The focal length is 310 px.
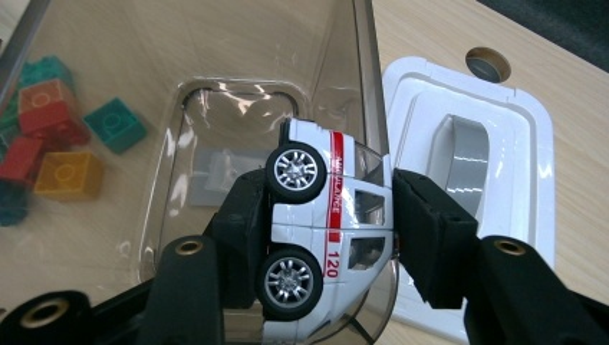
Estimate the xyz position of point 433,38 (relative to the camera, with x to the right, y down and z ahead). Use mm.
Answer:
(143, -148, 344)

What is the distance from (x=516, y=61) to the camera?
0.340 m

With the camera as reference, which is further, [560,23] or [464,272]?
[560,23]

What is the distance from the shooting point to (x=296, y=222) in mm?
81

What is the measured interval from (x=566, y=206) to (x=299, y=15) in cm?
28.2

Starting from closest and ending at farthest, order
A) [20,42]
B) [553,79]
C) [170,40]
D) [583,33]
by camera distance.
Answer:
[20,42], [170,40], [553,79], [583,33]

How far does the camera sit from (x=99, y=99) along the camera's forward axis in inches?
7.44

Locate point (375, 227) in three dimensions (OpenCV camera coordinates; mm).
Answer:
(20, 15, 87)

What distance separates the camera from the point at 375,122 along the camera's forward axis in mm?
136

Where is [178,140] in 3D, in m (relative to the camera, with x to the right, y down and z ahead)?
(-0.107, -0.027, 0.266)

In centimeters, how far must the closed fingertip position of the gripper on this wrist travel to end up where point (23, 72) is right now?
14.0

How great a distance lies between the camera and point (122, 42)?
0.209m

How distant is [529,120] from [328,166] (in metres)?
0.303

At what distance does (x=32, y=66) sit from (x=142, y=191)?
0.125 metres

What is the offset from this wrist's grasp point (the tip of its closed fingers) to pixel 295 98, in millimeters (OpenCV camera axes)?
(-17, -75, 180)

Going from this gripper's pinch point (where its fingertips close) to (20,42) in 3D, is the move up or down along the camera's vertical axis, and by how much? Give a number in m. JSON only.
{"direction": "up", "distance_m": 0.063}

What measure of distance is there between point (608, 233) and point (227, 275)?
13.43 inches

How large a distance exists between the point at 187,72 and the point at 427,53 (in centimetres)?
24.7

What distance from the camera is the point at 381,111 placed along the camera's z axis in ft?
0.455

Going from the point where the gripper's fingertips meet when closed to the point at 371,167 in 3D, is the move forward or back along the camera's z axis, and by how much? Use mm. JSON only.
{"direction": "back", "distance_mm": 18}

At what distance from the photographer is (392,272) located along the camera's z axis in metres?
0.089

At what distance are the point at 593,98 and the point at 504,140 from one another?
13.4cm

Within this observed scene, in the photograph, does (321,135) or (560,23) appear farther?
(560,23)

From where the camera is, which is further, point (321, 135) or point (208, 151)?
point (208, 151)

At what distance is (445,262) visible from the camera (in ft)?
0.235

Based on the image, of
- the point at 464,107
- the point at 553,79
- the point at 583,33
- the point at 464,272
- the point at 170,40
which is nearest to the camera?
the point at 464,272

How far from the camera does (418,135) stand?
0.918ft
